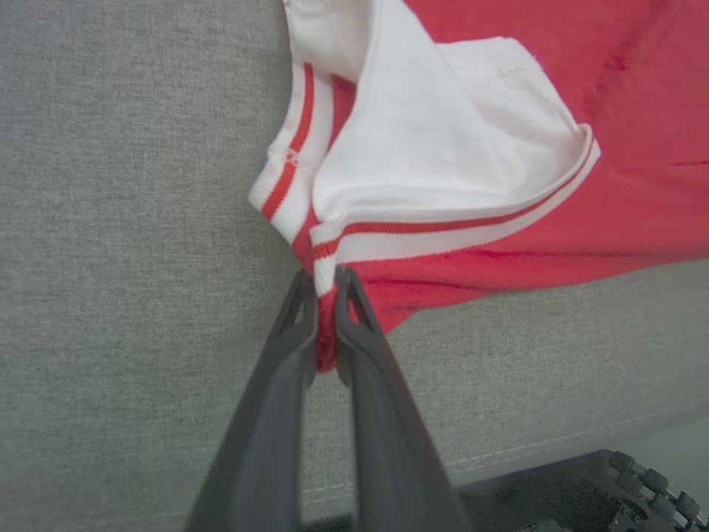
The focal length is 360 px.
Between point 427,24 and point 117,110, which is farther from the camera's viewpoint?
point 427,24

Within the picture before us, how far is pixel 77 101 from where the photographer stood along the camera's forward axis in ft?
0.369

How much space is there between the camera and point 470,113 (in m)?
0.133

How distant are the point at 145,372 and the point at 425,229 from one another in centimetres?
11.1

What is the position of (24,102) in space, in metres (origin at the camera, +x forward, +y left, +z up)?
(0.106, 0.113, 0.056)

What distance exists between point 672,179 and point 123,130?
0.265m

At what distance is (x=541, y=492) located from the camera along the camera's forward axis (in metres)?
0.464

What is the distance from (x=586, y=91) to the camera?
0.192m

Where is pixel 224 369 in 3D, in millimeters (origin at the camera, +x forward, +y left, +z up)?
(123, 45, -37)

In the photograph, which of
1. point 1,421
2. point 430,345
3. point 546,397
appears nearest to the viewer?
point 1,421

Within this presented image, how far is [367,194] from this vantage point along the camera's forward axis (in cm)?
11.7

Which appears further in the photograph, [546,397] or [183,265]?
[546,397]

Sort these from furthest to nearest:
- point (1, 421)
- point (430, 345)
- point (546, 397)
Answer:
1. point (546, 397)
2. point (430, 345)
3. point (1, 421)

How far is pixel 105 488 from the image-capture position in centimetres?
11.1

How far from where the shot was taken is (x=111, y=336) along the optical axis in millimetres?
111

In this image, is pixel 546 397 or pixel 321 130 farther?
pixel 546 397

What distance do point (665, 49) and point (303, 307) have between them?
273mm

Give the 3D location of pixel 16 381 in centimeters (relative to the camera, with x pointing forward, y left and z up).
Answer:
(10.1, 10.7, -3.7)

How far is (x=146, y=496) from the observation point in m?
0.116

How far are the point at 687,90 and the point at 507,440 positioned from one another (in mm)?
228

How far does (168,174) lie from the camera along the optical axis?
0.120 meters

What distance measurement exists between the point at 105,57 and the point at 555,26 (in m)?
0.213

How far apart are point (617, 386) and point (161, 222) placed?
8.81 inches
